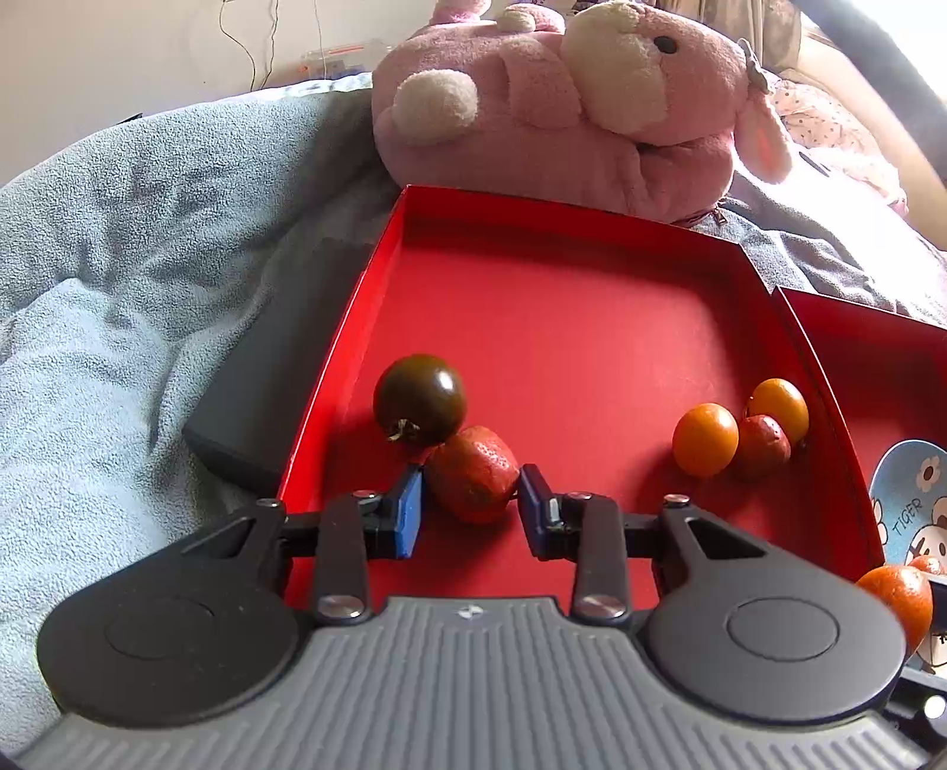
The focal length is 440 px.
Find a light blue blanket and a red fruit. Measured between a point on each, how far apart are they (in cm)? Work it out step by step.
Light blue blanket: at (146, 244), depth: about 25.9 cm
Red fruit: at (472, 474), depth: about 13.8 cm
Gap across the image: about 27.9 cm
Depth gap = 25.9 - 13.8 = 12.1 cm
Straight-line distance = sqrt(gap across the image^2 + depth gap^2) = sqrt(27.9^2 + 12.1^2) = 30.4 cm
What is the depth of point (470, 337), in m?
0.23
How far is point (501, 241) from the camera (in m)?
0.28
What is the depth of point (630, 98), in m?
0.28
